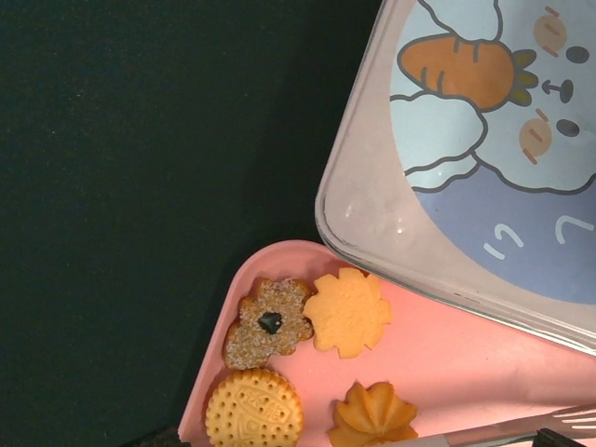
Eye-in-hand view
If this photo were rotated 180 degrees, would the lid end up left of centre?
yes
Would shoving the lid rightward bring it closer to the middle of the picture?
no
Working up from the photo's lower edge, would the flower cookie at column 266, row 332 be met later than the round dotted biscuit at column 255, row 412?
yes
